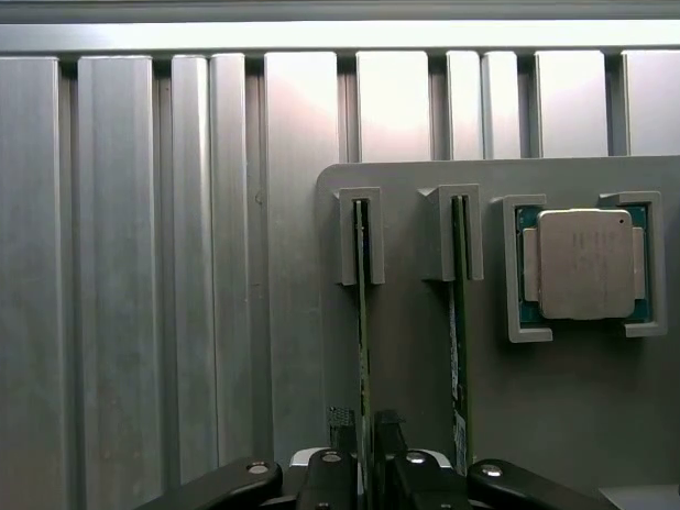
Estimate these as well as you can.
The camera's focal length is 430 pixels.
estimated 3D distance, point x=351, y=221 to point x=376, y=33	9 cm.
point x=103, y=450 distance to camera	18 cm.
distance between point x=233, y=183 and point x=650, y=113	19 cm.
depth to point x=650, y=113	19 cm.
camera depth of point x=376, y=33	19 cm.
range point x=103, y=450 to point x=95, y=255	8 cm.
